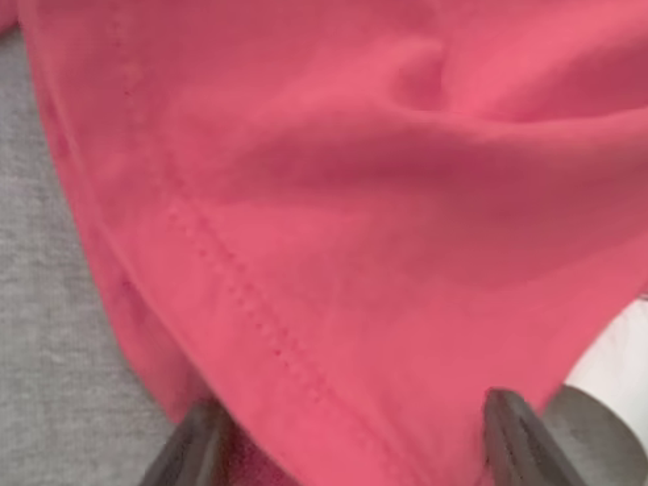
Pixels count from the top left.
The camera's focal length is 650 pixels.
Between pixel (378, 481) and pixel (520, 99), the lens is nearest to pixel (378, 481).
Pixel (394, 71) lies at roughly 115 millimetres from the camera.
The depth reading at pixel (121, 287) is 100 millimetres.
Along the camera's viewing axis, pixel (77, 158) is 100 millimetres out.
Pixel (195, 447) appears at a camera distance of 87 millimetres.
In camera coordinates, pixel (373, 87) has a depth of 111 millimetres.
